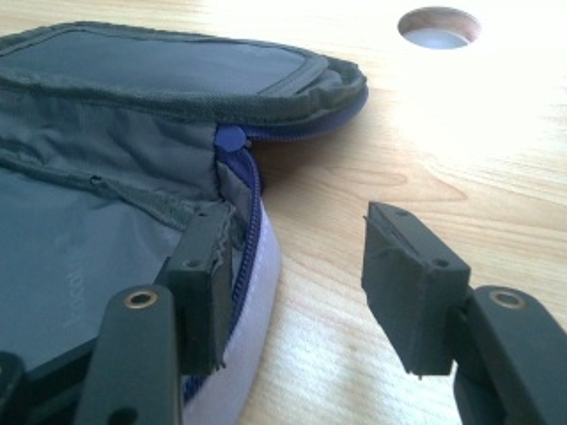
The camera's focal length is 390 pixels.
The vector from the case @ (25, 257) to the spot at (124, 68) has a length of 4 inches.
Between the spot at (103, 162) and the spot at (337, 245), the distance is 5 inches.
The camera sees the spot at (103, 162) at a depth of 7 inches.
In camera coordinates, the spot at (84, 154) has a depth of 7 inches.
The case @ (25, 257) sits 6 inches from the camera.
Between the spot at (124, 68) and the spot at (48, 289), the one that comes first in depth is the spot at (48, 289).
